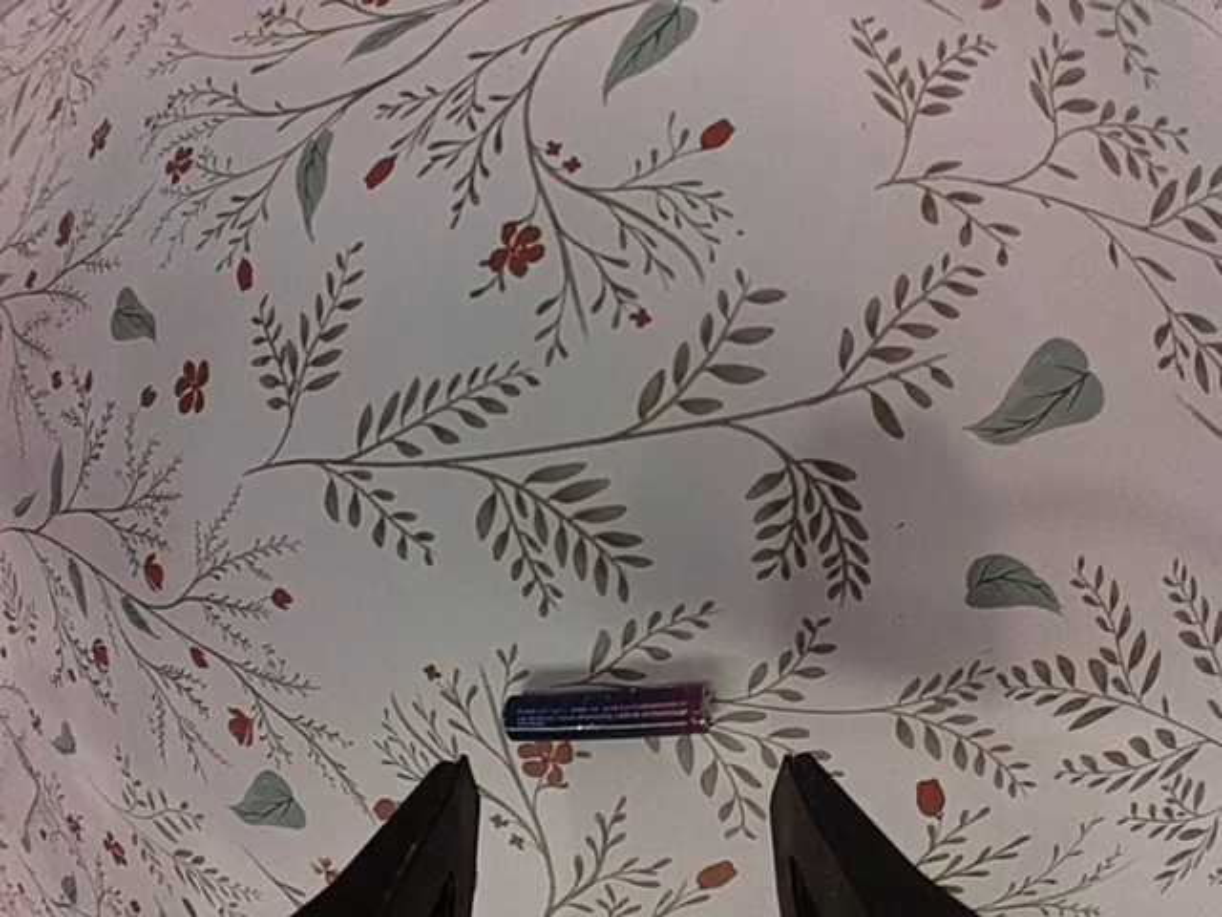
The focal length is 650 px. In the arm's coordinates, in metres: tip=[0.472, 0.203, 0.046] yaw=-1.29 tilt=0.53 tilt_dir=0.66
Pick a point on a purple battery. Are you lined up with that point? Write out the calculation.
Purple battery: at (663, 707)
Where the gripper would land: (652, 727)
Offset right in the image ≈ 0.002 m
Offset up in the image ≈ 0.005 m
Image right, in the arm's axes = (cos(yaw), sin(yaw)) = (cos(-1.29), sin(-1.29)) = (0.277, -0.961)
Image up, in the arm's axes = (-sin(yaw), cos(yaw)) = (0.961, 0.277)
Move = offset right * image right + offset up * image up = 0.002 * (0.277, -0.961) + 0.005 * (0.961, 0.277) = (0.005, -0.001) m
Goal = tip + move = (0.472, 0.203) + (0.005, -0.001) = (0.477, 0.202) m
Length of the move = sqrt(0.005^2 + (-0.001)^2) = 0.005 m
Lined up (within 0.02 m)? 0.005 < 0.02, so yes
